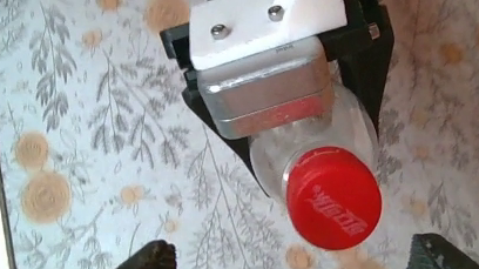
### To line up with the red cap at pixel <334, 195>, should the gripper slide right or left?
right

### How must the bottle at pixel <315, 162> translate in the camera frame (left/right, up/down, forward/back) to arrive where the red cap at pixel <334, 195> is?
right: 0.2 inches; down: 0.4 inches; back: 0.2 inches

